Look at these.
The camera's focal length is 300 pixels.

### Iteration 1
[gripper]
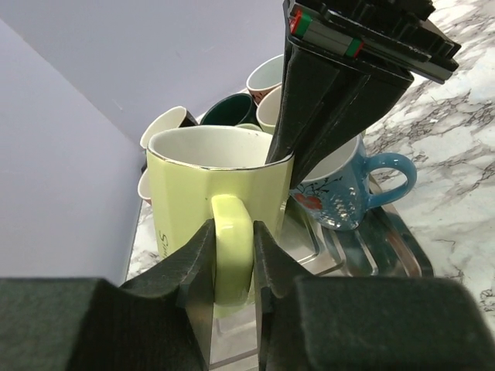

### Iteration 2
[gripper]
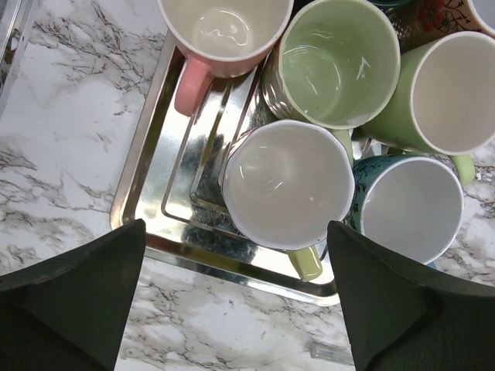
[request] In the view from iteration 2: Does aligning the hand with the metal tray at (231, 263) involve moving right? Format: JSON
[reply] {"answer": false}
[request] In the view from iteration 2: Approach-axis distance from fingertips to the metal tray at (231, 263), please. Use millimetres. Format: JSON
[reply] {"answer_mm": 60}
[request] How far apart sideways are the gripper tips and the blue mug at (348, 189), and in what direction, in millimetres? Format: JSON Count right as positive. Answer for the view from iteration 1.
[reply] {"right_mm": 90}
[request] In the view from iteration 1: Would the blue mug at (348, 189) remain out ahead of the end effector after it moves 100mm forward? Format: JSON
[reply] {"answer": false}
